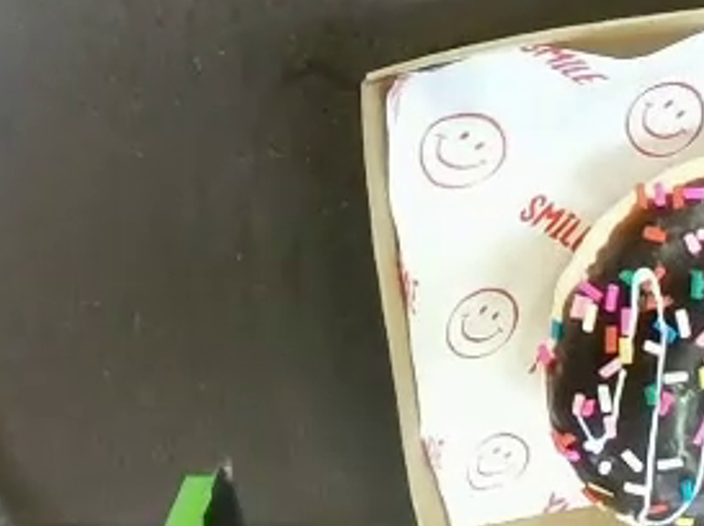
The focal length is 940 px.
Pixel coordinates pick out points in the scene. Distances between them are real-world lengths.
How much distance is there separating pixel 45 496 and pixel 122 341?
0.212 ft

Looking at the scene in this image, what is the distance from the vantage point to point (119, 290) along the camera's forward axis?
8.78 inches

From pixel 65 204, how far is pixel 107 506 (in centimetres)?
9.5

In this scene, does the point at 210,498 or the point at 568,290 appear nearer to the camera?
the point at 210,498

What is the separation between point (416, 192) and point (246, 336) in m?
0.071

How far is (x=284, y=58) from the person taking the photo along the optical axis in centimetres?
19.3

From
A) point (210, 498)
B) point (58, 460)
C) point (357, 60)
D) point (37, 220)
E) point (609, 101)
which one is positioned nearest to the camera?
point (210, 498)

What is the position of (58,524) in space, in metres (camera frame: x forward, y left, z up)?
(0.263, 0.089, -0.078)

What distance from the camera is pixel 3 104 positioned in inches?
7.96

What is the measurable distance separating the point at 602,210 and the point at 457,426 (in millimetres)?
56

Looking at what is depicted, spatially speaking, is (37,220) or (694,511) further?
(37,220)

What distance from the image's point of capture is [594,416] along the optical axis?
0.184 meters

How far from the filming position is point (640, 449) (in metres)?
0.185

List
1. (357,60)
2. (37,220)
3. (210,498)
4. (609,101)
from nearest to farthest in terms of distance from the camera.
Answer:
(210,498)
(609,101)
(357,60)
(37,220)

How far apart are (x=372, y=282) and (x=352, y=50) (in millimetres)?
55

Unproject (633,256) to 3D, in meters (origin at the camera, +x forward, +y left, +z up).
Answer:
(0.174, -0.054, 0.001)

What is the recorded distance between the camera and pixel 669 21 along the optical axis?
162 mm

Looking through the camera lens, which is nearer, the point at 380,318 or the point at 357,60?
the point at 357,60

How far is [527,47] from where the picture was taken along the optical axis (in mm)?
166

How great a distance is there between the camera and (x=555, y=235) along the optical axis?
7.09 inches

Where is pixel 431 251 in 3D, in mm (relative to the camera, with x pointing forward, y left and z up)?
(180, -15, 2)

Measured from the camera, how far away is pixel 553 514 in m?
0.212

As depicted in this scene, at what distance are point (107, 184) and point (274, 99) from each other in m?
0.045
